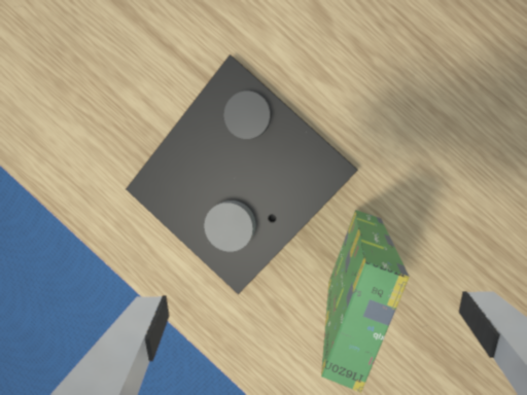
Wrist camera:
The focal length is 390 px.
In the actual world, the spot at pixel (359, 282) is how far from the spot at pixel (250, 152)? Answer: 14.2 centimeters
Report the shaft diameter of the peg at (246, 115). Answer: 3.3 centimeters
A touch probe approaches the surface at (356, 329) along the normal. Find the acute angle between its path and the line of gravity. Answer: 0°
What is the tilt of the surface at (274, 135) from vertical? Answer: 90°
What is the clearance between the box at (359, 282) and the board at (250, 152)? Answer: 1.9 centimeters
